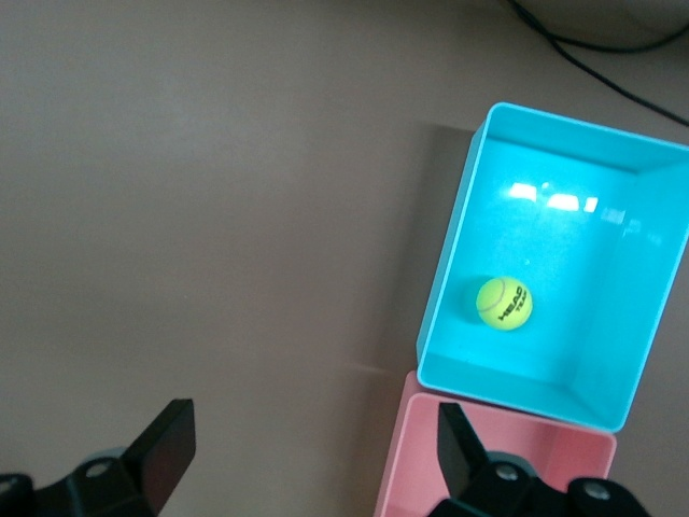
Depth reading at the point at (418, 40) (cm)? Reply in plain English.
The camera is 52.9cm from the point at (418, 40).
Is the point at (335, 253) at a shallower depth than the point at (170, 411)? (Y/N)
N.
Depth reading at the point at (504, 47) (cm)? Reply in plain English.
About 52.5cm.
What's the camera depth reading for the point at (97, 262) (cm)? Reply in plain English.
About 57.5cm from the camera.
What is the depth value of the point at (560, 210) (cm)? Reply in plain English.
Looks like 54.3cm.
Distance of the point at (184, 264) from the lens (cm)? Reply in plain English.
I'd estimate 57.0cm.
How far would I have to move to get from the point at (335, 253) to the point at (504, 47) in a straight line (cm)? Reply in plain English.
About 34.1cm, straight-line.
